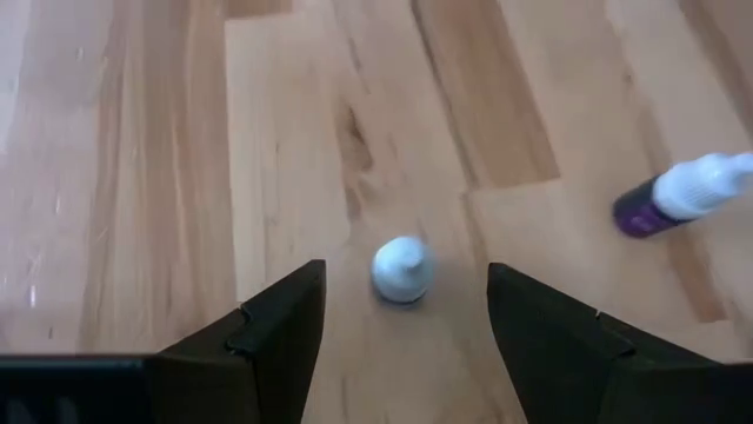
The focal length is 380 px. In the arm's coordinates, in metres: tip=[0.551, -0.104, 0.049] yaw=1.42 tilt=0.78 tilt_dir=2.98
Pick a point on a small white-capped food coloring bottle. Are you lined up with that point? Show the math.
Small white-capped food coloring bottle: pixel (401, 270)
Going straight down, the gripper lands at: (414, 282)
Gap right in the image ≈ -0.004 m
Gap up in the image ≈ 0.001 m
Image right, in the arm's axes = (cos(yaw), sin(yaw)) = (cos(1.42), sin(1.42)) = (0.150, 0.989)
Image up, in the arm's axes = (-sin(yaw), cos(yaw)) = (-0.989, 0.150)
Move = gap right × image right + gap up × image up = -0.004 × (0.150, 0.989) + 0.001 × (-0.989, 0.150) = (-0.002, -0.004) m
New position = tip + move = (0.551, -0.104) + (-0.002, -0.004) = (0.549, -0.108) m
Distance to move = √((-0.002)² + (-0.004)²) = 0.004 m
Lined up (within 0.02 m)? 0.004 < 0.02, so yes
